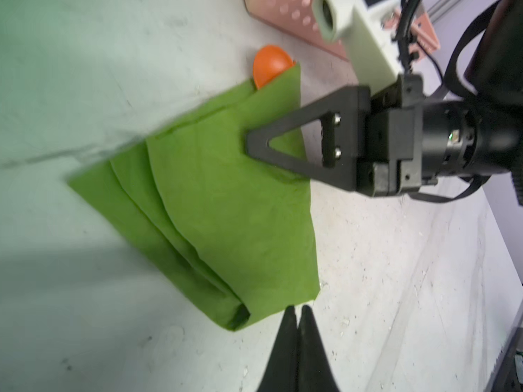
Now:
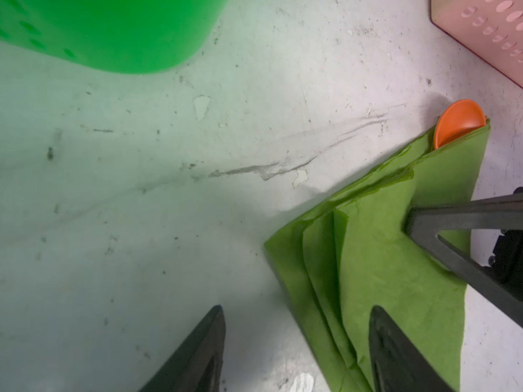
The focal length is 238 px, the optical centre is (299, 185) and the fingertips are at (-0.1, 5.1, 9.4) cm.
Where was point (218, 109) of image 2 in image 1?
[1, 102]
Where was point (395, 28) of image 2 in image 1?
[212, 20]
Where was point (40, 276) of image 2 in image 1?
out of view
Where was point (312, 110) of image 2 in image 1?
[129, 94]
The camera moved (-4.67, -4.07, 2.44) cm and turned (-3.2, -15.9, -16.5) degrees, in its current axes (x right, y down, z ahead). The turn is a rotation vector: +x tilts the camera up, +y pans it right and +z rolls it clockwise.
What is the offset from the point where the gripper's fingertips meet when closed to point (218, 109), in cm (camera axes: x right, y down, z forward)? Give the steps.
In image 1: (1, 102)
Lens distortion: small
Without the rotation = (1, 102) rotated by (3.2, 15.9, 16.5) degrees = (151, 51)
Parallax in x = 151 - 218 = -67 px
Pixels from centre = 151 - 299 = -148 px
Depth = (focal length * move right - pixels from centre * move ahead) / parallax = (238 * (-4.67) - (-148) * 2.44) / (-67) = (-1111.46 - (-361.12)) / (-67) = -750.34 / (-67) = 11.2 cm
Right of the camera: about -3.8 cm
Down from the camera: about -3.4 cm
Offset = (right, down, depth) - fingertips = (-3.8, -3.4, 11.2) - (-0.1, 5.1, 9.4) = (-3.7, -8.5, 1.8) cm
Would the fingertips close on that exact spot? no
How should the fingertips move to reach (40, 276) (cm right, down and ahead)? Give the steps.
In image 1: out of view, so can't triangulate
Depth by eye: about 7.7 cm
Right of the camera: about -8.4 cm
Down from the camera: about 2.7 cm
Offset = (right, down, depth) - fingertips = (-8.4, 2.7, 7.7) - (-0.1, 5.1, 9.4) = (-8.3, -2.4, -1.7) cm
Would the fingertips close on that exact spot? no
